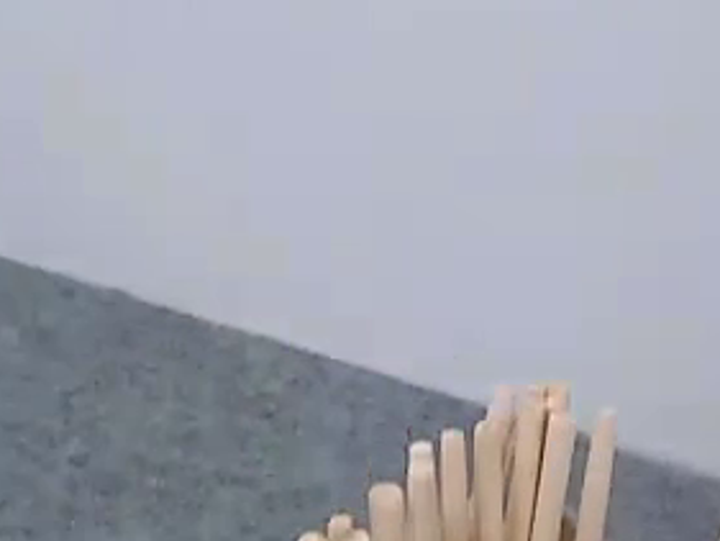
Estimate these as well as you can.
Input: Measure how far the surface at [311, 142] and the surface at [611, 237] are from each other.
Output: The actual distance between the surface at [311, 142] and the surface at [611, 237] is close to 12.1 centimetres.
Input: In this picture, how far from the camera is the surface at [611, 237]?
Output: The range from the camera to the surface at [611, 237] is 43.5 centimetres.
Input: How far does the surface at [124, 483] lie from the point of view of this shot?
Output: The distance between the camera and the surface at [124, 483] comes out to 42.4 centimetres.
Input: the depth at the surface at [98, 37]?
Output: From the viewpoint of this photo, the surface at [98, 37] is 46.9 centimetres away.
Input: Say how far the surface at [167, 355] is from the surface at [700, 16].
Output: The distance from the surface at [167, 355] to the surface at [700, 16] is 24.2 centimetres.
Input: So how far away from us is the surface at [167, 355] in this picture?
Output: The range from the camera to the surface at [167, 355] is 47.9 centimetres.
